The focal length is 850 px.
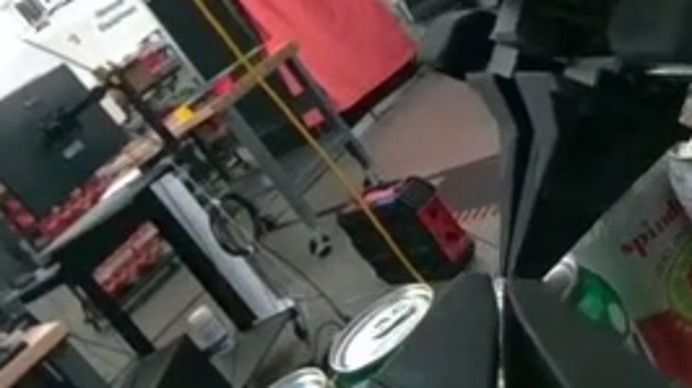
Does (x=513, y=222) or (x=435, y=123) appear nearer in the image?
(x=513, y=222)

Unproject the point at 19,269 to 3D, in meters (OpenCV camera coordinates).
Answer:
(-1.316, 0.302, 3.559)

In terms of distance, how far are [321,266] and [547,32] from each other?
3534 mm

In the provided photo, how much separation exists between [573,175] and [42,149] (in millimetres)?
3180

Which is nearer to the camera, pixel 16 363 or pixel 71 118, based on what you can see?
pixel 16 363

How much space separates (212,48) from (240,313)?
1.607 m

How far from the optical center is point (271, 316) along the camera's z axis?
140.94 inches

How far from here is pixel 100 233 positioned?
3.456m

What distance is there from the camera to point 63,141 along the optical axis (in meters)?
3.306

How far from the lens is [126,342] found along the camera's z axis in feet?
11.579

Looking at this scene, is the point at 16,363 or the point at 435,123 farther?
the point at 435,123

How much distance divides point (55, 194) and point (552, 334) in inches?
129.79

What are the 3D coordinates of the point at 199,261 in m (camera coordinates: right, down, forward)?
(-0.598, 0.276, 3.571)

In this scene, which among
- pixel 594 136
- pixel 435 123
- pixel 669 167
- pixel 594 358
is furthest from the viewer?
pixel 435 123

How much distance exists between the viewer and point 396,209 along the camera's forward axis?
10.306ft

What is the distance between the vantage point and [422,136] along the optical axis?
4.713m

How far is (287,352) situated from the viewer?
3.481 metres

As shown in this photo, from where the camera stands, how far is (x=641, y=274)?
343mm

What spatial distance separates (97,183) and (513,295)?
3.389m

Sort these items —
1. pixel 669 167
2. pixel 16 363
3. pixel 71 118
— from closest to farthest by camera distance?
pixel 669 167 < pixel 16 363 < pixel 71 118

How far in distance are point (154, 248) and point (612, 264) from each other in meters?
3.470

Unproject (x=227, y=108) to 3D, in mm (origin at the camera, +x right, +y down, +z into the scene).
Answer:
(-524, -391, 3858)

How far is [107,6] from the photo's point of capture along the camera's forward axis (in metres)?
4.610
